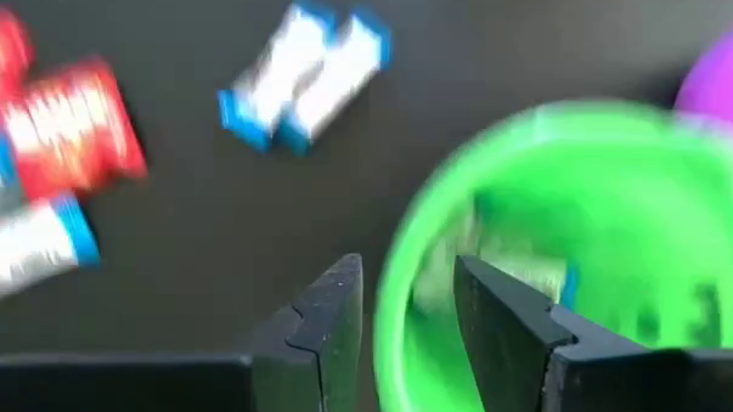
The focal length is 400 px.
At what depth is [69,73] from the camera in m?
0.274

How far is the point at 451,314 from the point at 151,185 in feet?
0.733

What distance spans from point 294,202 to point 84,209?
0.142 meters

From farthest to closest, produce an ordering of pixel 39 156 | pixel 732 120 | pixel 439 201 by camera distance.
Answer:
pixel 39 156 → pixel 732 120 → pixel 439 201

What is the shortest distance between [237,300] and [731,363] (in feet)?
0.890

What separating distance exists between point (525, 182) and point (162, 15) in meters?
0.269

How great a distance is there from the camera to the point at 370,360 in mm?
272

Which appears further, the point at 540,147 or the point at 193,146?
the point at 193,146

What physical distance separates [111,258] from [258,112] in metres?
0.141

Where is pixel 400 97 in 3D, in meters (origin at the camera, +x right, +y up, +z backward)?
(0.025, 0.077, -0.280)

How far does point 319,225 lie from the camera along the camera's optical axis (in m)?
0.275

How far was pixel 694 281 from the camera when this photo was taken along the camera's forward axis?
0.182 m

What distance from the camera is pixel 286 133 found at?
26.8cm

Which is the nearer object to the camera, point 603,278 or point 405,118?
point 603,278

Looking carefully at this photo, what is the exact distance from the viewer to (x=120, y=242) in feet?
0.890

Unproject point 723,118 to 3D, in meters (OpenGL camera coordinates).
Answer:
(0.210, 0.051, -0.223)

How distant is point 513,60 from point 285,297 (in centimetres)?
23.6

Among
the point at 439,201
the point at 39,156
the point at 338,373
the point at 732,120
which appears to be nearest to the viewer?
the point at 338,373

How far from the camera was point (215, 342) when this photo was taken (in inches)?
10.66

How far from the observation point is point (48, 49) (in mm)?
274

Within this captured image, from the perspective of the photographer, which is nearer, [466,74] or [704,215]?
[704,215]

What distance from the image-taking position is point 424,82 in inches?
11.08

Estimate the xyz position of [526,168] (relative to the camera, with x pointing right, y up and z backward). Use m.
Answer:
(0.073, 0.017, -0.177)
